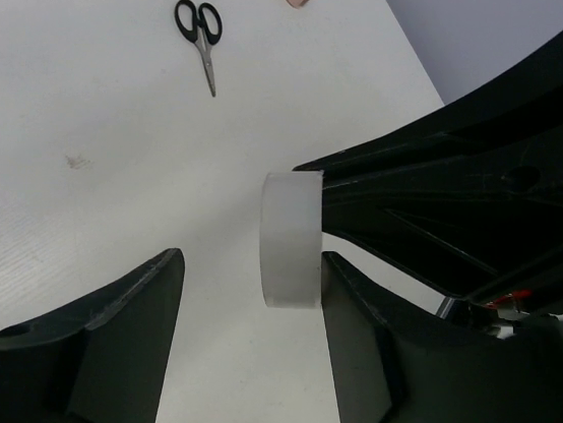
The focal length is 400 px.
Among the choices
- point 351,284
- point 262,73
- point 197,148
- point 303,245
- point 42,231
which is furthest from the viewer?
point 262,73

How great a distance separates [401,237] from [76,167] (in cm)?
30.7

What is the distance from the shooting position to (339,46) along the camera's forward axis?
0.606m

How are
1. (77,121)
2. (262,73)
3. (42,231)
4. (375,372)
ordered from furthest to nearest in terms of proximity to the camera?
1. (262,73)
2. (77,121)
3. (42,231)
4. (375,372)

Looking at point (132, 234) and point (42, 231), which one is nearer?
point (42, 231)

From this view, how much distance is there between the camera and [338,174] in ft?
0.484

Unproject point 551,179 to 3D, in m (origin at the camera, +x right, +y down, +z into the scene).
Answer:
(0.070, -0.008, 0.105)

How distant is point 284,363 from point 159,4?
419mm

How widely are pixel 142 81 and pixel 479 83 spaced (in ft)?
2.061

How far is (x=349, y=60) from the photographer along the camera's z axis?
0.611 m

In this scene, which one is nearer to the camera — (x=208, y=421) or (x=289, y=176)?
(x=289, y=176)

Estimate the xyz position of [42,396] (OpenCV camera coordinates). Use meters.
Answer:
(-0.036, 0.027, 0.057)

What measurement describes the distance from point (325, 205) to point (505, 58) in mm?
728

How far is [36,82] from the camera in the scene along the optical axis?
341mm

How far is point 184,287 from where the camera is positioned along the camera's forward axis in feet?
1.261

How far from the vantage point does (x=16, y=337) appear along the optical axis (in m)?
0.067

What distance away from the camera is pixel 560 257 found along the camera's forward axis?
4.89 inches

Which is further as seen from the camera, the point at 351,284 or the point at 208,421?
the point at 208,421

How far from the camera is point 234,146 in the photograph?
45.4cm

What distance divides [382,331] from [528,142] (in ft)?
0.248

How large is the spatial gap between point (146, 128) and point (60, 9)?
5.33 inches

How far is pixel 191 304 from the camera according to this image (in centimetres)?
38.5

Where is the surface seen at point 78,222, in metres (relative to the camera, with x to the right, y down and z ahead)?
(-0.178, 0.009, 0.339)
